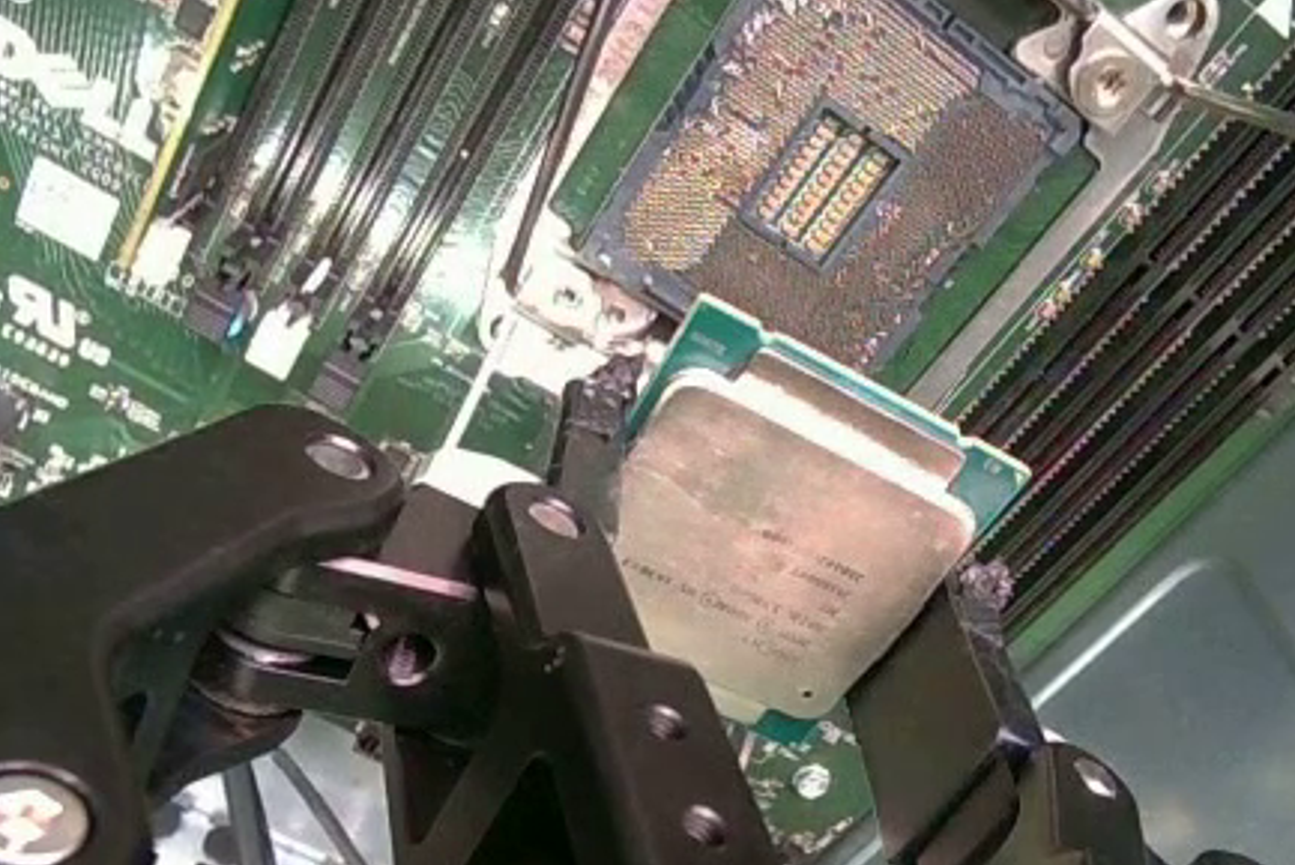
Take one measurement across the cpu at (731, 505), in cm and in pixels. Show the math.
Real size ≈ 4.2 cm
Endpoints: (626, 447), (919, 610)
Size in pixels = √((919 − 626)² + (610 − 447)²) = 335 px
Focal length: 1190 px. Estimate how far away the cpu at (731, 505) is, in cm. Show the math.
Depth = focal length × real size / size in pixels = 1190 × 4.2 / 335 = 14.9 cm
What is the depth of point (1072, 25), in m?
0.16
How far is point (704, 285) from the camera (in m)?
0.18
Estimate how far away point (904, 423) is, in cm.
14.1
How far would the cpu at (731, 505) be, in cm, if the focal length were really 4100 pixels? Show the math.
Depth = focal length × real size / size in pixels = 4100 × 4.2 / 335 = 51.4 cm
